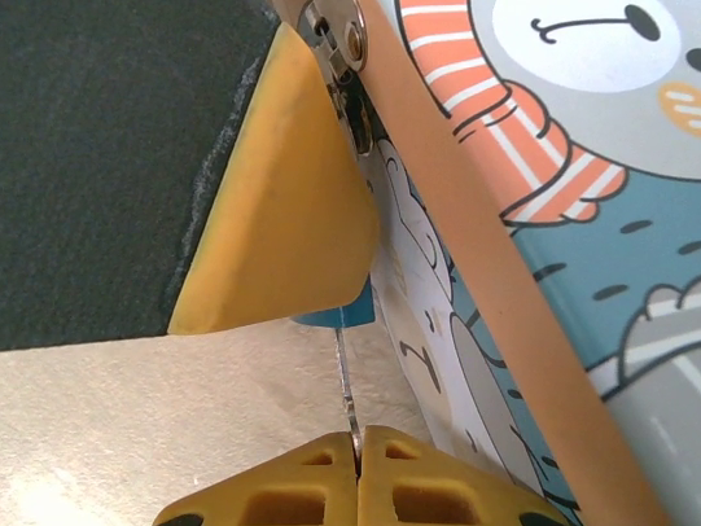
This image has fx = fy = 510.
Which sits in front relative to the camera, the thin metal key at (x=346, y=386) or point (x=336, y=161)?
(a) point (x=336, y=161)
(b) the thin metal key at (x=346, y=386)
a
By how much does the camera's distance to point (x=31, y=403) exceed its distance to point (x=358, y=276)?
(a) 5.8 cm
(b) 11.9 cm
a
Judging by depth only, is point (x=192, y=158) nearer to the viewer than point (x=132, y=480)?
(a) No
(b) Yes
b
